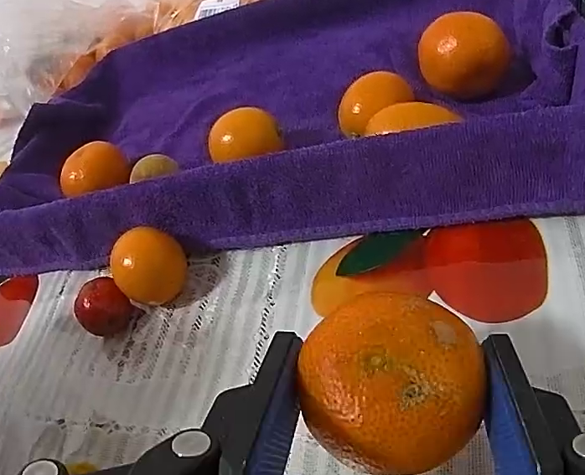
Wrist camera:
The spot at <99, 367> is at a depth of 20.1 centimeters.
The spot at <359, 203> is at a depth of 18.8 centimeters.
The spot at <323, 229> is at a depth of 19.9 centimeters.
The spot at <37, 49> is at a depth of 40.1 centimeters.
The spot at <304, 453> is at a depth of 14.3 centimeters.
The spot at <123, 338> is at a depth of 20.8 centimeters.
